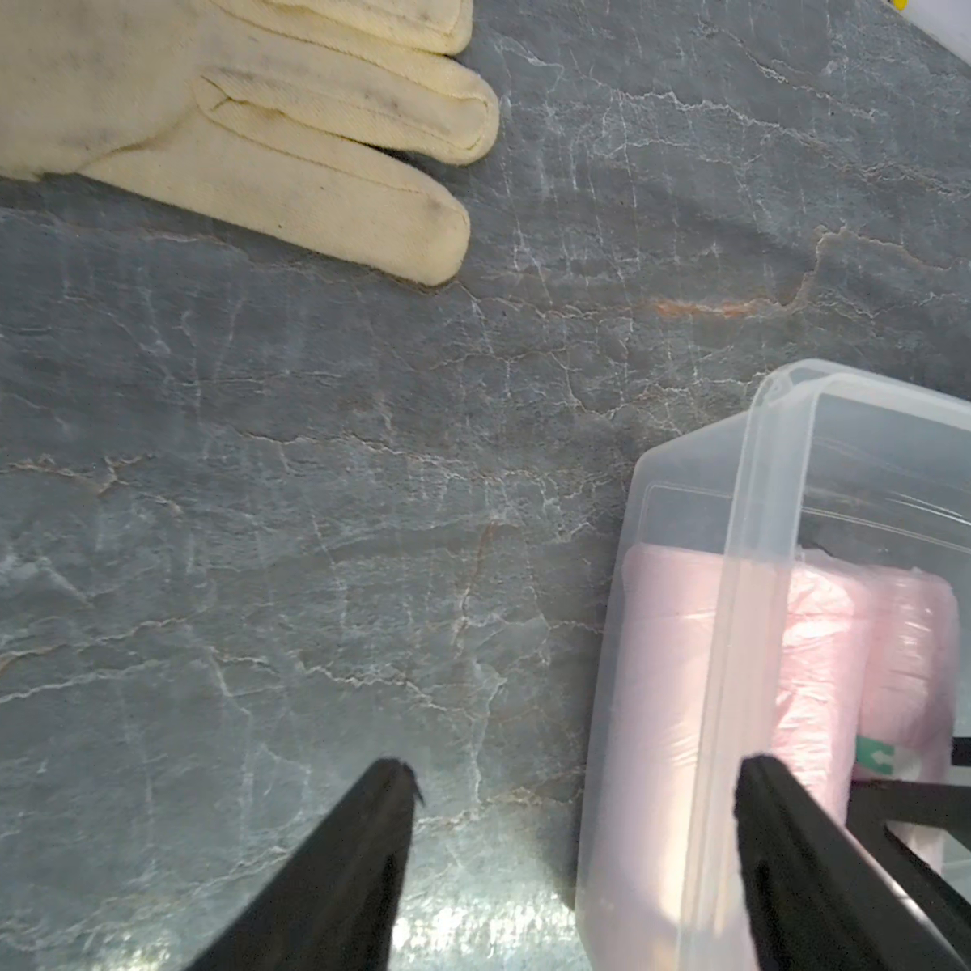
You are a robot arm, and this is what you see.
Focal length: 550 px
Robot, how far are your fingertips from the cream fabric glove at pixel (202,108)? (Unit: m) No need to be exact. Answer in JSON.

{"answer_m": 0.19}

